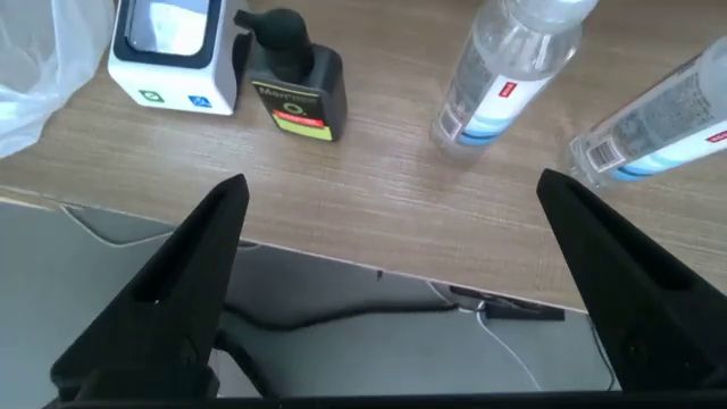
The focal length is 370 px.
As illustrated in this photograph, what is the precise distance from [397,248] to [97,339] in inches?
11.03

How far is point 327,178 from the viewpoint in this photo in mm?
348

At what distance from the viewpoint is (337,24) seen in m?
0.377

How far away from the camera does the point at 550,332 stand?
1.054 m

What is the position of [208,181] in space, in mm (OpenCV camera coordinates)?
(-144, -21, 345)

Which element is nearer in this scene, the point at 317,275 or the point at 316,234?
the point at 316,234

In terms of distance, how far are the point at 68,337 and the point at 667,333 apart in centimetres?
133.3

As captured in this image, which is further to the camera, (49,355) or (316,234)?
(49,355)

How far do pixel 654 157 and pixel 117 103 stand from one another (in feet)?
1.478

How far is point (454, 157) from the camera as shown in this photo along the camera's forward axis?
0.344 meters

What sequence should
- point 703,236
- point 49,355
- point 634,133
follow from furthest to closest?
point 49,355
point 703,236
point 634,133

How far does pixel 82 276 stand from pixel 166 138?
0.955m

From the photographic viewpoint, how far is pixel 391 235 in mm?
337

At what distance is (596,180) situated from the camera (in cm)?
31.7

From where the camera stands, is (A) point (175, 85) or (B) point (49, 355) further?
(B) point (49, 355)

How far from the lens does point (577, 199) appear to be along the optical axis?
0.103 metres

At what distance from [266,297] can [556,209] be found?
1053 mm

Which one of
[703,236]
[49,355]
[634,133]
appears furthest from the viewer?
[49,355]

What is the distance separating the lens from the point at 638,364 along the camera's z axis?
0.077 metres

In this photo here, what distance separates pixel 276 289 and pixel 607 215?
1058mm

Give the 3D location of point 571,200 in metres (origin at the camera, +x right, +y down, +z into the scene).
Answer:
(0.058, -0.001, 0.102)

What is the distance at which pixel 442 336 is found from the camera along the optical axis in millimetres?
1056

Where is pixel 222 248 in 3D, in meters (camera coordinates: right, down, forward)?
(-0.038, 0.012, 0.101)
